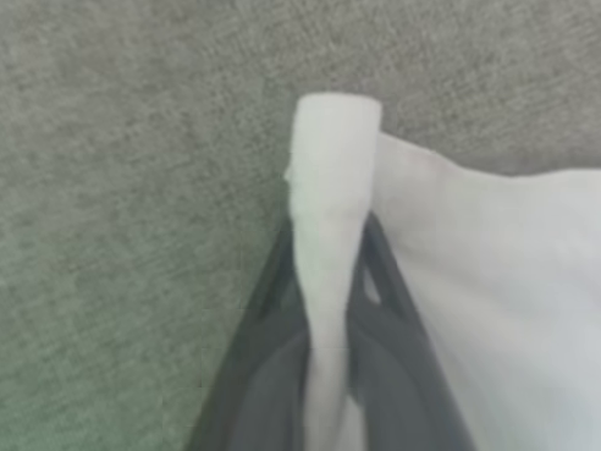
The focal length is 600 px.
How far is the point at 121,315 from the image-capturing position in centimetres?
8.1

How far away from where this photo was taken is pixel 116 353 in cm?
8.2

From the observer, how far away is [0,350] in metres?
0.08

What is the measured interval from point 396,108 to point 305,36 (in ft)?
0.05

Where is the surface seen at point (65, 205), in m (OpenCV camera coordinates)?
(-0.030, -0.003, 0.078)

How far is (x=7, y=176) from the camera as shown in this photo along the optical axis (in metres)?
0.08

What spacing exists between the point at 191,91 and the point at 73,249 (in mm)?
25

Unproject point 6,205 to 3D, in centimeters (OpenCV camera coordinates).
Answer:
(-3.7, -0.3, 7.8)

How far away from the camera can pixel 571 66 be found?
3.18 inches

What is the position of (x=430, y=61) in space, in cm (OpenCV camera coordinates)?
(1.8, -2.2, 7.9)

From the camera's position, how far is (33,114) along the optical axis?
0.08 m

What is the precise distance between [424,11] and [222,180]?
3.5 cm

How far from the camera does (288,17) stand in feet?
0.25

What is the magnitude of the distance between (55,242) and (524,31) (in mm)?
69

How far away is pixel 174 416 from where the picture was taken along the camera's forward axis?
84mm

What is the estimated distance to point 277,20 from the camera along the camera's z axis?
7.7 cm
